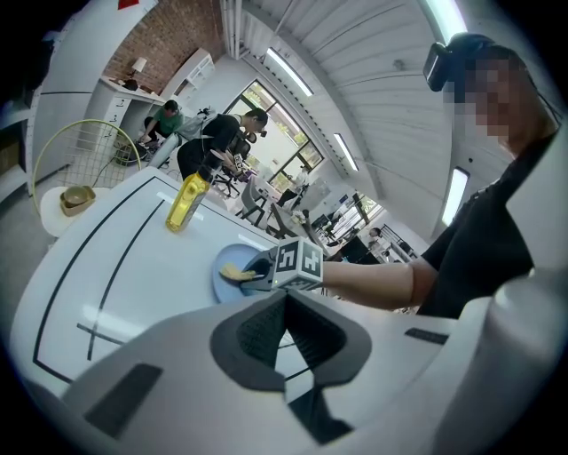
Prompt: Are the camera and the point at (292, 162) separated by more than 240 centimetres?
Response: yes

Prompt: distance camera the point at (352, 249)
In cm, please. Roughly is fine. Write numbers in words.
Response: two hundred forty centimetres

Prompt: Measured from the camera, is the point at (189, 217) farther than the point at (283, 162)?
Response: no

